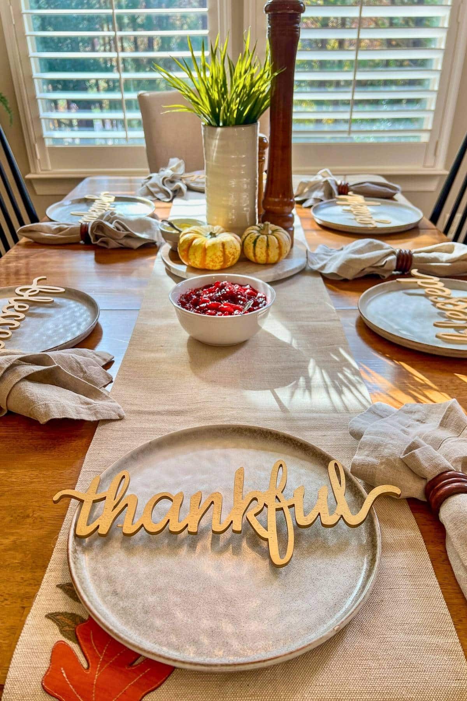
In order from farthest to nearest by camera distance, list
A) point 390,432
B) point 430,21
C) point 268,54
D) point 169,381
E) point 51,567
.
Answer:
point 430,21, point 268,54, point 169,381, point 390,432, point 51,567

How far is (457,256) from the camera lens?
3.59 ft

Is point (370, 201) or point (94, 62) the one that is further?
point (94, 62)

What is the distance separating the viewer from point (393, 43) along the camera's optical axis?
239cm

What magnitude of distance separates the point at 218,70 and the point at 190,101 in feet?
0.28

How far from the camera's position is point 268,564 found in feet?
1.58

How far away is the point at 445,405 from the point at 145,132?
5.87 ft

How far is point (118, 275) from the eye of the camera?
3.80 feet

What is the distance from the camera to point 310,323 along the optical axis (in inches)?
37.6

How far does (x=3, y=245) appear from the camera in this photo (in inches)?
62.2

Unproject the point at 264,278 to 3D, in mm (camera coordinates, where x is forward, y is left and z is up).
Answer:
(1104, -64, 150)

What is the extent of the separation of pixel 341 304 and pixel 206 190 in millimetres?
418

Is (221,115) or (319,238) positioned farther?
(319,238)

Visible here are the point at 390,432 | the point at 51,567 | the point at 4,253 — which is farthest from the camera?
the point at 4,253

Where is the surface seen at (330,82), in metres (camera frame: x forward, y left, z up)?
(2.47, -0.45, 1.25)

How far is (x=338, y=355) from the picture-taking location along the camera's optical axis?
2.79 feet

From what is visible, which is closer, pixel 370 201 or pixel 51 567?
pixel 51 567

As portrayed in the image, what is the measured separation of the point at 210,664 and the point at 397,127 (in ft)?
8.83

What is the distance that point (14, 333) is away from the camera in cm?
88

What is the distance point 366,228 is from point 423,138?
5.13ft

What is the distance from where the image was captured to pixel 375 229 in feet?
4.48

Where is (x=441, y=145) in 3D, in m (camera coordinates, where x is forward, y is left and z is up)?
(2.62, -1.03, 1.01)

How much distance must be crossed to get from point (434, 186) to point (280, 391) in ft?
7.82
